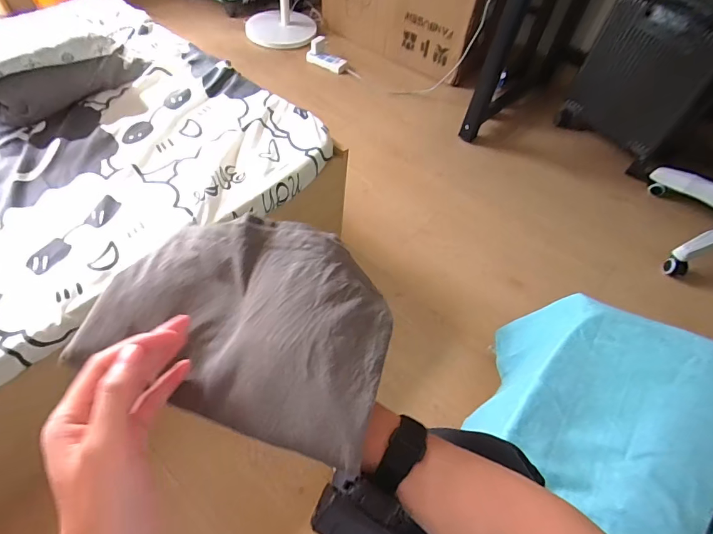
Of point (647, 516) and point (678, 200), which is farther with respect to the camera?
point (678, 200)

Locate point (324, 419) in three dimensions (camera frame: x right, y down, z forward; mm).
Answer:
(-23, 110, 292)

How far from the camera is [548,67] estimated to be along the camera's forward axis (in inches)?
61.07

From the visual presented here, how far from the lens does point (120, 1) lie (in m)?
1.148

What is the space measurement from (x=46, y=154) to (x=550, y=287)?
46.13 inches

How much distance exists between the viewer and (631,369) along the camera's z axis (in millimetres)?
605

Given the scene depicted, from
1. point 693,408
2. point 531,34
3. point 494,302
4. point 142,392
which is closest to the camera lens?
point 142,392

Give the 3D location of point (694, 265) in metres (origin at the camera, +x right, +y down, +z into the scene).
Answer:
(1.114, -0.004, 1.378)

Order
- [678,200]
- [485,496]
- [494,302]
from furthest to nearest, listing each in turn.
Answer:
[678,200] > [494,302] > [485,496]

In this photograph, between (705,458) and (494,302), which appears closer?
(705,458)

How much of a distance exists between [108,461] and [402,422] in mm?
205

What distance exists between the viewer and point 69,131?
0.815 m

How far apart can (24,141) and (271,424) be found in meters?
0.841

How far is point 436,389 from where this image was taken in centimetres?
90.9

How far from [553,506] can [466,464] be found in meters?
0.062

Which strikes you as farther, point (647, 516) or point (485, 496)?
point (647, 516)

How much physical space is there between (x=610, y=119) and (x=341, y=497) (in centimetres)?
147.1

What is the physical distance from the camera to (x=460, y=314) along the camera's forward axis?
1.044 metres

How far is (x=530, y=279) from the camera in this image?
107.3 cm

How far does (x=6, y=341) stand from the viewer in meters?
0.551

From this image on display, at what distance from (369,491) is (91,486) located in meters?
0.175

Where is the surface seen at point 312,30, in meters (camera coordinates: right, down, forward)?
(-0.190, -1.014, 1.757)

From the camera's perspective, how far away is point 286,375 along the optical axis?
0.305m
